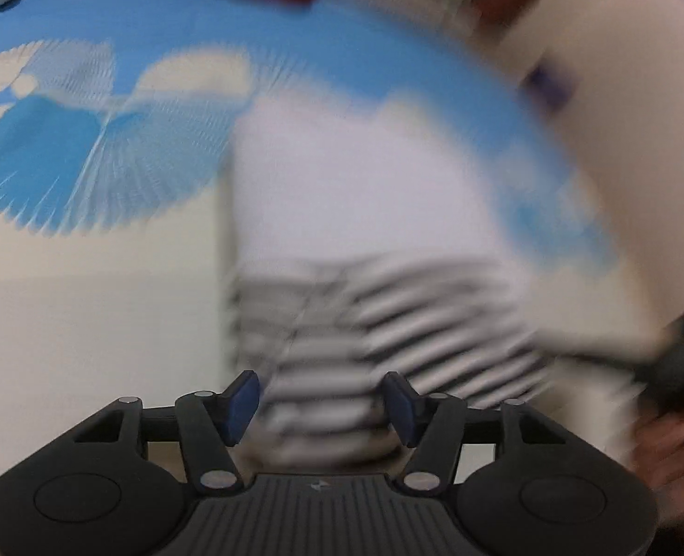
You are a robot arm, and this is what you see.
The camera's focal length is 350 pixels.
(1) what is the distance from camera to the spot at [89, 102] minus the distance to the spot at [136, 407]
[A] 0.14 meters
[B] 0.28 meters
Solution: [A]
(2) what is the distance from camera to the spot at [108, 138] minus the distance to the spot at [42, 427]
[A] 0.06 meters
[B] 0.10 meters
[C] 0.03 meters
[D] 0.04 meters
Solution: [B]
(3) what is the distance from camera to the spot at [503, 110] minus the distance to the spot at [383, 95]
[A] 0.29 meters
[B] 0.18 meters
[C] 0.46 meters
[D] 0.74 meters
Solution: [A]
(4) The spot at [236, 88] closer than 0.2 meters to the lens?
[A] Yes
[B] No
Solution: [B]
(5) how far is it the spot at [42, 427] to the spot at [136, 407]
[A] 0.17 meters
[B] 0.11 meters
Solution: [B]
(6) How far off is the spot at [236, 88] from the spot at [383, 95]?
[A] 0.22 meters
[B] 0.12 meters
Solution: [A]
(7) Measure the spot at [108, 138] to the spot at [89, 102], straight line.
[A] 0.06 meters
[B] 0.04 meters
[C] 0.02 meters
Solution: [A]
